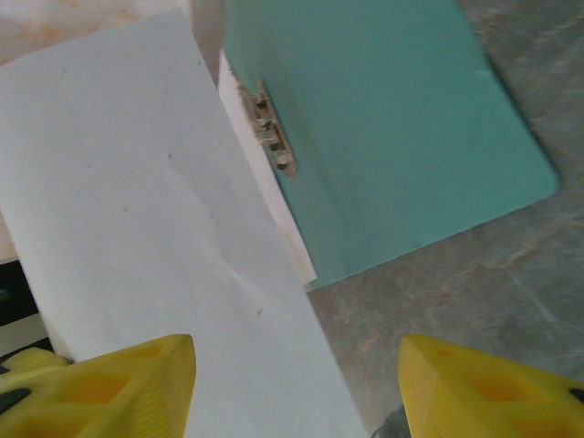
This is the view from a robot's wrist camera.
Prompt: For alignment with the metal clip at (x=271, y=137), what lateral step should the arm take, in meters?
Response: 0.024m left.

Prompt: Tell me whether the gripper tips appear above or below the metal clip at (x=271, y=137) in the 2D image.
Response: Below.

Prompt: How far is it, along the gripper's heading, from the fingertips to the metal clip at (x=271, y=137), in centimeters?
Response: Roughly 27.9cm.

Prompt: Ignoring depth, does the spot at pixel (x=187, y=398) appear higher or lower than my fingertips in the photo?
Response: Lower.

